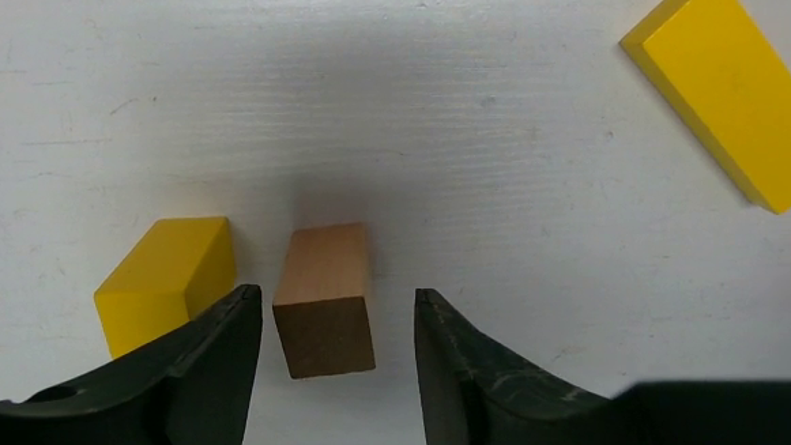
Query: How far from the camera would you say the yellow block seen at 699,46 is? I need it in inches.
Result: 5.8 in
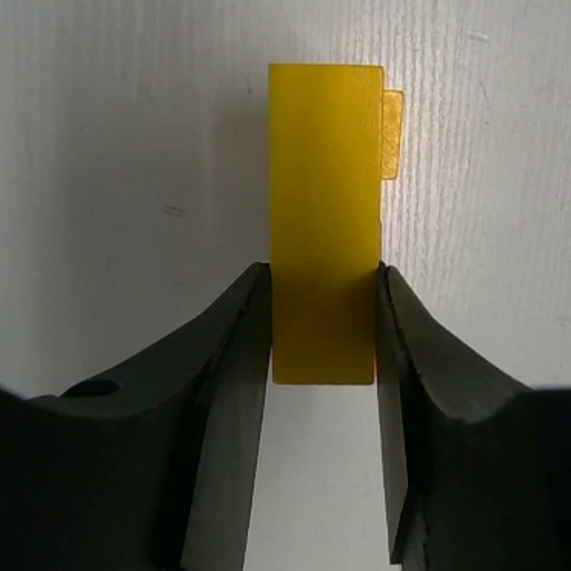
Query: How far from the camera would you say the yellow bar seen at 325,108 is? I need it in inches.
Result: 5.1 in
